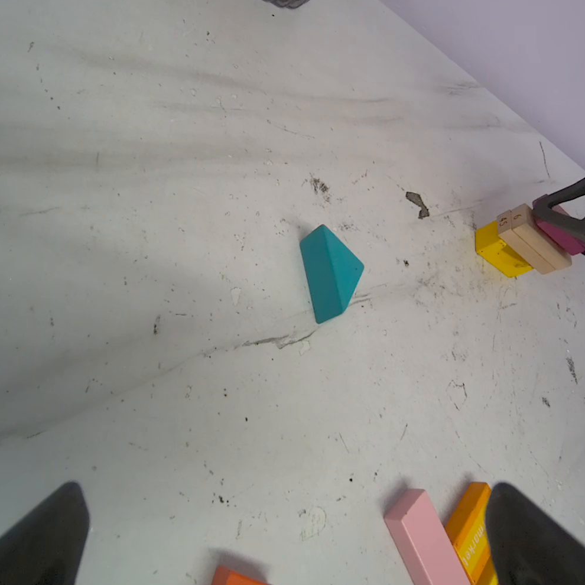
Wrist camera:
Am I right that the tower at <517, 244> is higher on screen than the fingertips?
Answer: yes
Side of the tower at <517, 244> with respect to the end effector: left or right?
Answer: right
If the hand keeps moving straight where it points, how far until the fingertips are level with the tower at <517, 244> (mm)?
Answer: 303 millimeters
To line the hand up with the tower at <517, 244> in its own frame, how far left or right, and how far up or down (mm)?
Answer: right by 228 millimeters, then down by 60 millimeters
